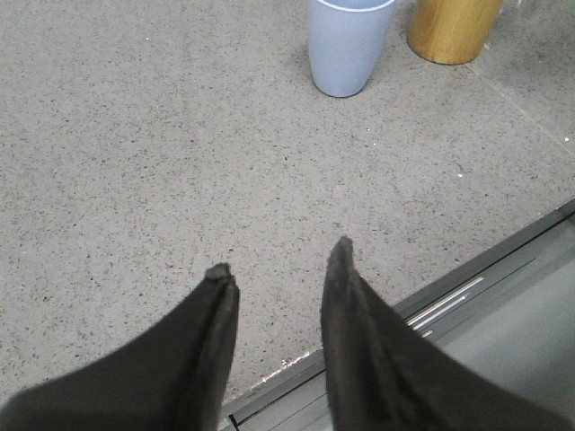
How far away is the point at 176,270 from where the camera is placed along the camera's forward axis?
0.34 metres

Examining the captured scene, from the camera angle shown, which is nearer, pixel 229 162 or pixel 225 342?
pixel 225 342

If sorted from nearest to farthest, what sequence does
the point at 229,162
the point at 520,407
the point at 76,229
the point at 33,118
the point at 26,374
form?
1. the point at 520,407
2. the point at 26,374
3. the point at 76,229
4. the point at 229,162
5. the point at 33,118

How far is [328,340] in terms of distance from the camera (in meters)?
0.11

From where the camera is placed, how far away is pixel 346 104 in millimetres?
442

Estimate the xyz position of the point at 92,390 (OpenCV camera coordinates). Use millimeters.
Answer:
(-28, 27, 63)

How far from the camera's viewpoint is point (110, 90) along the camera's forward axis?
448mm

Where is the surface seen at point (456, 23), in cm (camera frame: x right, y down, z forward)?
(16.6, -16.9, 43.7)

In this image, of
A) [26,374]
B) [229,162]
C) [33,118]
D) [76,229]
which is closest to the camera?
[26,374]

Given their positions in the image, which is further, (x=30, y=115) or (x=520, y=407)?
(x=30, y=115)

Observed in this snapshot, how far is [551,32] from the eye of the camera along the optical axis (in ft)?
1.68

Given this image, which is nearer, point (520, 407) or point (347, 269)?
point (520, 407)

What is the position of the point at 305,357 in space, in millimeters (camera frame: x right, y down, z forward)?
(12, 112, 305)

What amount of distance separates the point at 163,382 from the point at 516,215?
1.217ft

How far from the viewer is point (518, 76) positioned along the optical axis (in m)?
0.47

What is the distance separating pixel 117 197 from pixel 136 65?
0.555 ft

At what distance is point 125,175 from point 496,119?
0.35 m

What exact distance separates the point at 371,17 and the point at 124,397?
1.158 feet

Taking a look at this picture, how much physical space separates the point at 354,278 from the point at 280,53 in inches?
16.59

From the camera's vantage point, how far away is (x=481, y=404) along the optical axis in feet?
0.21

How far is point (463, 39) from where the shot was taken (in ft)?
1.48

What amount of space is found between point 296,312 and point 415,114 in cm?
23.4

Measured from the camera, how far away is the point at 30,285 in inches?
12.99
